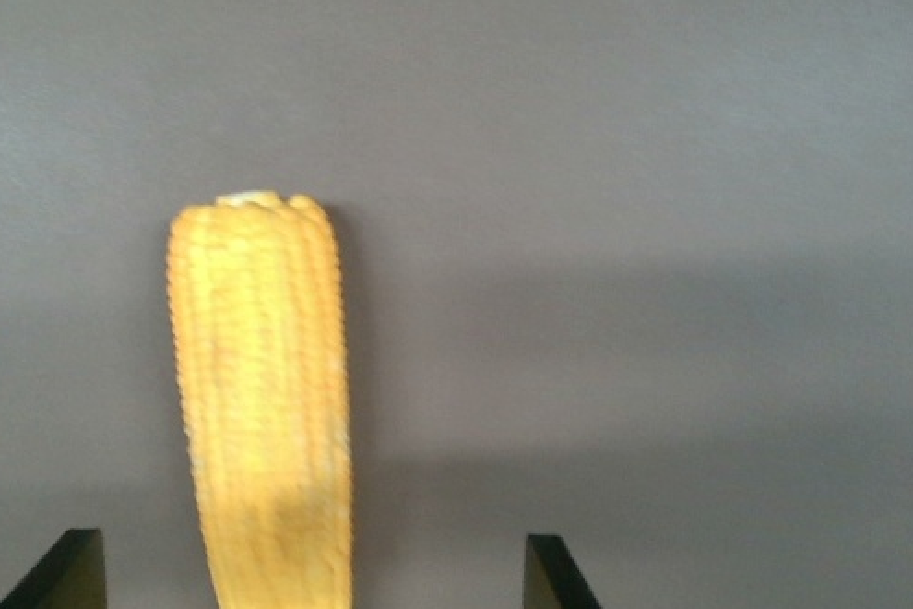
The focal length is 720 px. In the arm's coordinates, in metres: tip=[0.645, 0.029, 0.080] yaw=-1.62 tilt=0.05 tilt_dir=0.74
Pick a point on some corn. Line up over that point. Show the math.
Corn: pixel (262, 436)
Spot straight below the gripper: (337, 476)
Error right in the image: about -0.020 m
Error up in the image: about 0.015 m
Image right, in the arm's axes = (cos(yaw), sin(yaw)) = (cos(-1.62), sin(-1.62)) = (-0.049, -0.999)
Image up, in the arm's axes = (-sin(yaw), cos(yaw)) = (0.999, -0.049)
Move = error right * image right + error up * image up = -0.020 * (-0.049, -0.999) + 0.015 * (0.999, -0.049) = (0.016, 0.019) m
Goal = tip + move = (0.645, 0.029) + (0.016, 0.019) = (0.661, 0.048) m
Distance to move = sqrt(0.016^2 + 0.019^2) = 0.025 m
Lined up before moving (within 0.02 m)? 0.025 >= 0.02, so no
